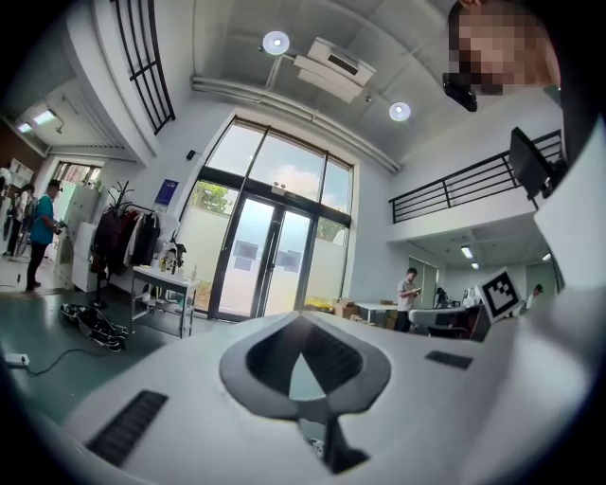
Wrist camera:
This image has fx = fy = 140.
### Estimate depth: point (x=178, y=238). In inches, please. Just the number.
77.6

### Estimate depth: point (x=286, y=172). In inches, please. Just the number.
114.8

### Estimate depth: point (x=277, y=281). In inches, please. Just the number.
100.9

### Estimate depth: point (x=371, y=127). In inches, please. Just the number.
132.2

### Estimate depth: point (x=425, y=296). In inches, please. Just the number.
166.8

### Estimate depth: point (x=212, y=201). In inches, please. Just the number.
89.6

